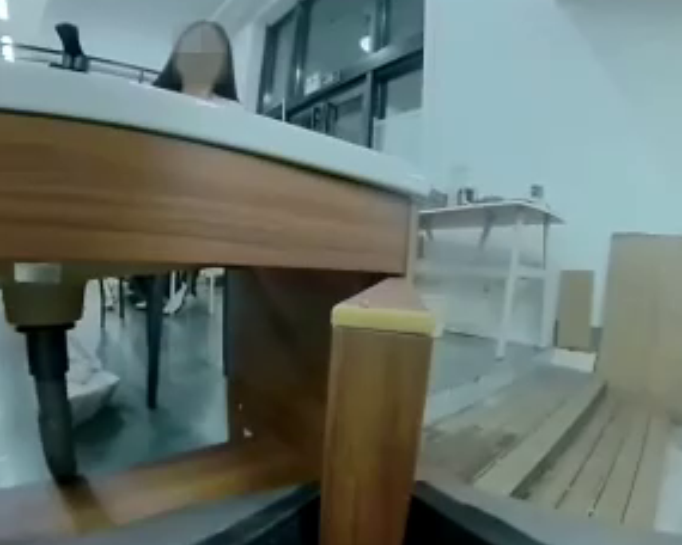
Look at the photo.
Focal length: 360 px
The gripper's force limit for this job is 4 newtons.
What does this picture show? A low view of a wooden cabinet frame with a white top and a dark pipe beneath it, in a pale room where a person with long dark hair is behind the top and a white table stands in the background.
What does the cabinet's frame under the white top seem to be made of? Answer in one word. Wood
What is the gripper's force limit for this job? The gripper's force limit is 4 newtons.
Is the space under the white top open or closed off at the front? It is open, so the pipe and the floor beyond can be seen.
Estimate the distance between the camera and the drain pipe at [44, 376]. Roughly 28 cm.
